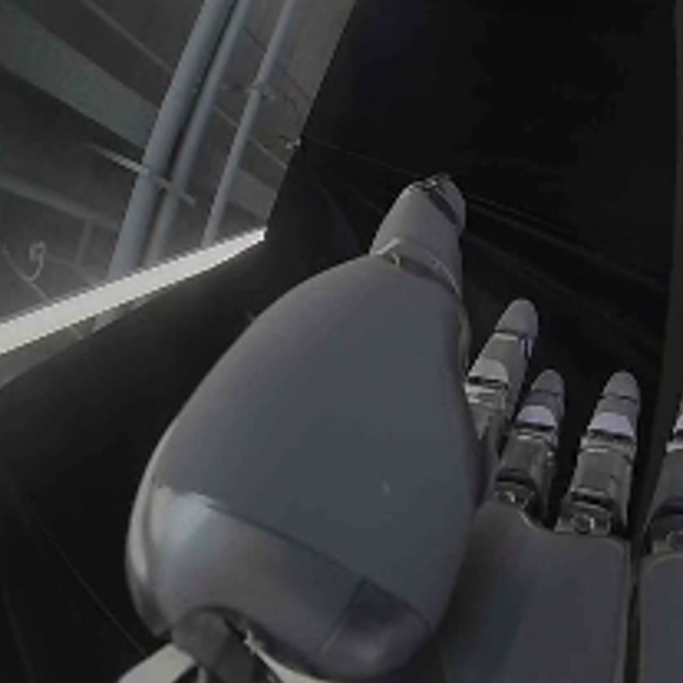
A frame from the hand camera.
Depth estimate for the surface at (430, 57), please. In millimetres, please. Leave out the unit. 1448
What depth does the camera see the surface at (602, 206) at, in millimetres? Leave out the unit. 1098
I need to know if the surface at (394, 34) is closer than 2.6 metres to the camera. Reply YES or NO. YES.
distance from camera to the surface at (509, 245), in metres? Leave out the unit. 1.199
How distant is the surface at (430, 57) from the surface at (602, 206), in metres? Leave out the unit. 0.768
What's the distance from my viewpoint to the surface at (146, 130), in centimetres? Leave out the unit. 226.7
